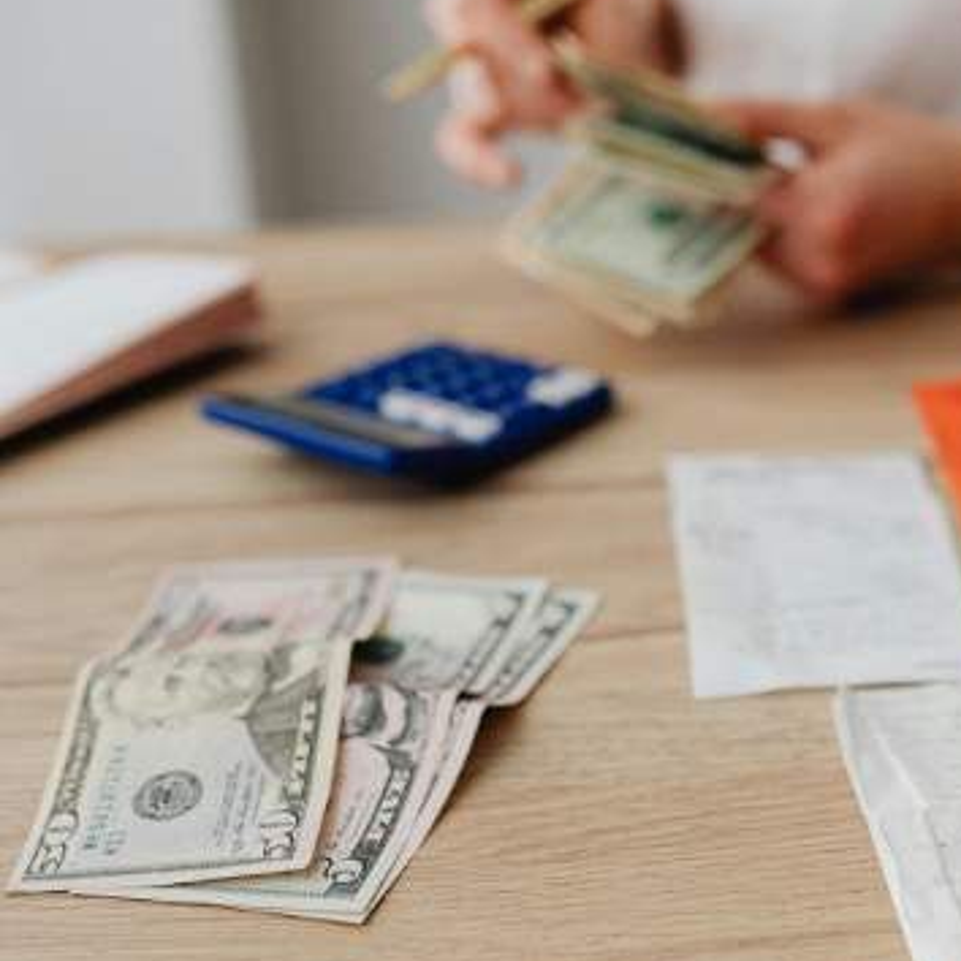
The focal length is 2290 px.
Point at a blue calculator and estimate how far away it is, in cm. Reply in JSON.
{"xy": [427, 411], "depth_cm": 75.5}
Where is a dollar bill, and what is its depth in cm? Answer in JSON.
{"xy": [351, 815], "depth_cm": 57.3}
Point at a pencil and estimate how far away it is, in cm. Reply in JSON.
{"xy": [533, 6], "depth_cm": 94.1}
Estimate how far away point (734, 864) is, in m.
0.56
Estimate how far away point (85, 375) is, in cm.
78.9
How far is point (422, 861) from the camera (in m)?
0.56
